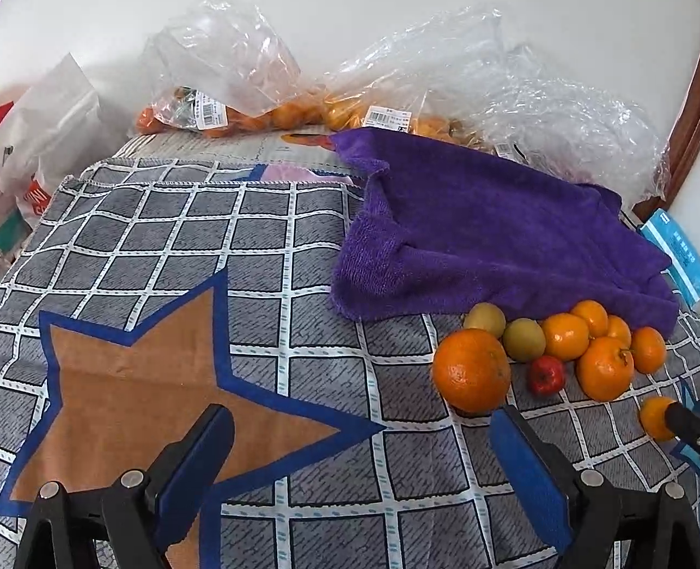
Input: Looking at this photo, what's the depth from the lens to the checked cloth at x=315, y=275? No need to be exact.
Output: Roughly 19 centimeters
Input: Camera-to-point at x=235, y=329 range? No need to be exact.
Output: Roughly 16 centimeters
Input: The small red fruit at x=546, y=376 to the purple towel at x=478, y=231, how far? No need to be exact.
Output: Roughly 14 centimeters
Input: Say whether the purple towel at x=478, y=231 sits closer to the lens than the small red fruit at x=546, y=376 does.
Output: No
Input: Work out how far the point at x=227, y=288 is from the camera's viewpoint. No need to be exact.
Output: Roughly 18 centimeters
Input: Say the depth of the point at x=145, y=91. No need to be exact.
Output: Roughly 39 centimeters
